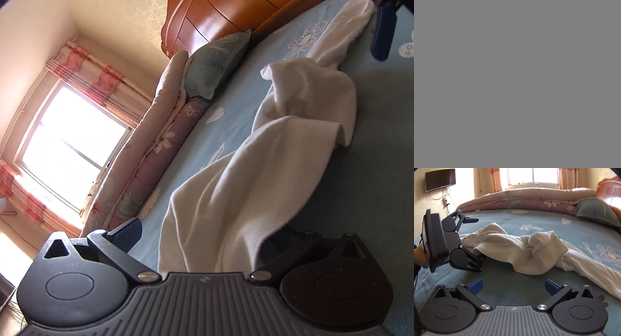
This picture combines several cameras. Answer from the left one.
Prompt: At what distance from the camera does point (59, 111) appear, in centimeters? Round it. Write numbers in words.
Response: two hundred three centimetres

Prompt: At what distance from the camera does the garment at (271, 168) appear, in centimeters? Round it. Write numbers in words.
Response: twelve centimetres

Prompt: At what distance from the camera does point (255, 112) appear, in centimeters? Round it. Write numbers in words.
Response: thirty-four centimetres

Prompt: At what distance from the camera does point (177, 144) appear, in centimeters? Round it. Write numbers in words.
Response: eighty-four centimetres

